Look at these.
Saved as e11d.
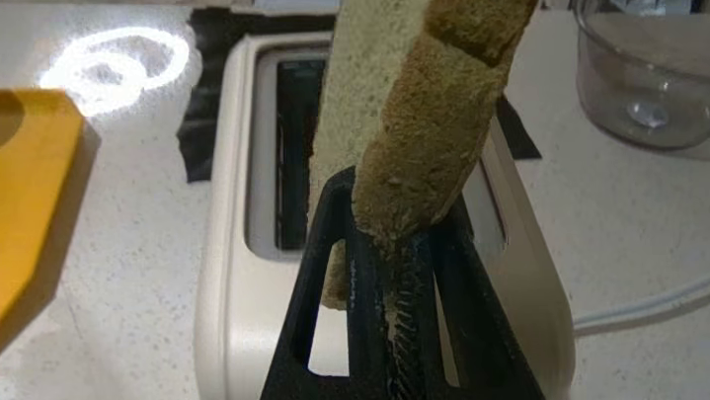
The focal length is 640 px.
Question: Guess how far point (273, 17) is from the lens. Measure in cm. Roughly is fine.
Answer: 69 cm.

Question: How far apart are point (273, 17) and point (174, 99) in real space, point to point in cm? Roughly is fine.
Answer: 17 cm.

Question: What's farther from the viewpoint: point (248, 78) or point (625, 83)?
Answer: Point (625, 83).

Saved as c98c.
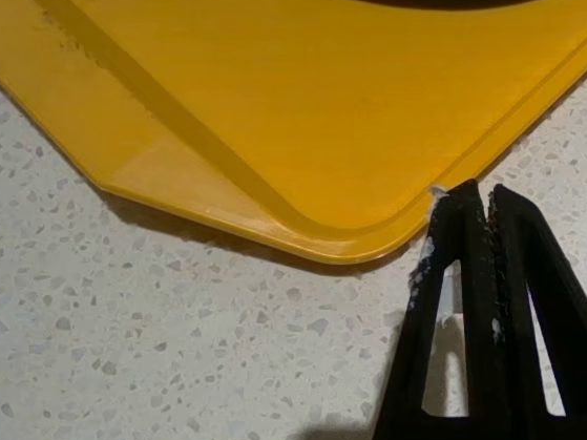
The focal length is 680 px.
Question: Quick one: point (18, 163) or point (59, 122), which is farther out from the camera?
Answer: Point (18, 163).

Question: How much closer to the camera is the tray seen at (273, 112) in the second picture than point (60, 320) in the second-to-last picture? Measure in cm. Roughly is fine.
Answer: 16 cm.

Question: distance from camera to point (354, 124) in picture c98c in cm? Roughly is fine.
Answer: 23 cm.

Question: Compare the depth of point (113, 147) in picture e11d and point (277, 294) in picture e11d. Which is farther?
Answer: Point (113, 147) in picture e11d.

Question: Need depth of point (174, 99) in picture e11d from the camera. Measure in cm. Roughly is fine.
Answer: 57 cm.

